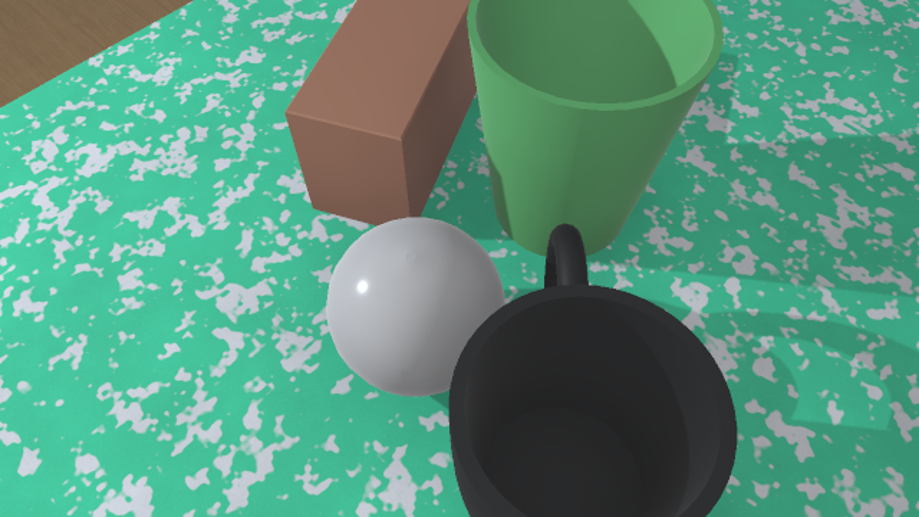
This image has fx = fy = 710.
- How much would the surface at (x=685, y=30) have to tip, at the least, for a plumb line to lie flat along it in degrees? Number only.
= 7
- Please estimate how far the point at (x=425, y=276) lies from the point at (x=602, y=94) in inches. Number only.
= 5.2
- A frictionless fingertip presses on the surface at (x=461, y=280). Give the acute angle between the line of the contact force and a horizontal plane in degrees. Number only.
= 55
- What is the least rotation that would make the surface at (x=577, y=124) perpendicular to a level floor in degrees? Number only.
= 7
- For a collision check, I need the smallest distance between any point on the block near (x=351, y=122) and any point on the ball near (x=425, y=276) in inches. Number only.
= 0.9
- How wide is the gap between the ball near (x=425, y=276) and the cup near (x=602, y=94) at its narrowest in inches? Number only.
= 1.1
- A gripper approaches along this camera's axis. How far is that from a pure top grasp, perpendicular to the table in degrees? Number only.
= 33
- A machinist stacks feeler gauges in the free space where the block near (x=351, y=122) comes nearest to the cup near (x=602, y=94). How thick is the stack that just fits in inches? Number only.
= 0.8
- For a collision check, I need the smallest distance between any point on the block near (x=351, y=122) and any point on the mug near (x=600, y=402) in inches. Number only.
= 2.5
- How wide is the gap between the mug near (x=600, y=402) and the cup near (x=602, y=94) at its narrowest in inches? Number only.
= 0.5
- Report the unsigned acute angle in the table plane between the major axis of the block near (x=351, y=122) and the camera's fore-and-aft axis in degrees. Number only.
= 19
